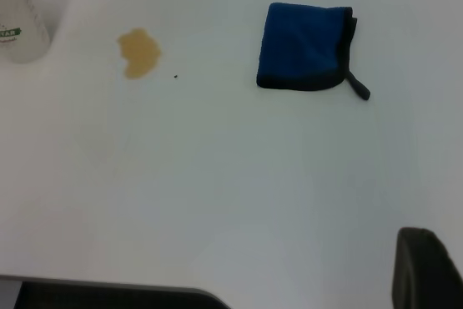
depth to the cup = 585 mm
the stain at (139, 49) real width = 44 mm
